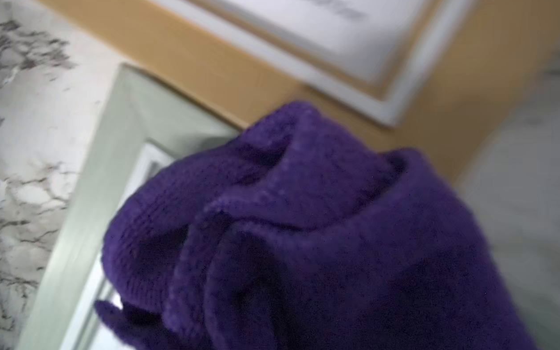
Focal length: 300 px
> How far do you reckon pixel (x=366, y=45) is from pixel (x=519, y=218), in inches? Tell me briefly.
approx 2.2 in
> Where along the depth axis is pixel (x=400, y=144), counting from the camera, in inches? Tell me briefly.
Estimated at 3.2 in.
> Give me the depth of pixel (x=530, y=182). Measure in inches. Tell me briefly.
Roughly 3.5 in from the viewpoint.
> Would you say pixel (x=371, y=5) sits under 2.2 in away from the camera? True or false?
False
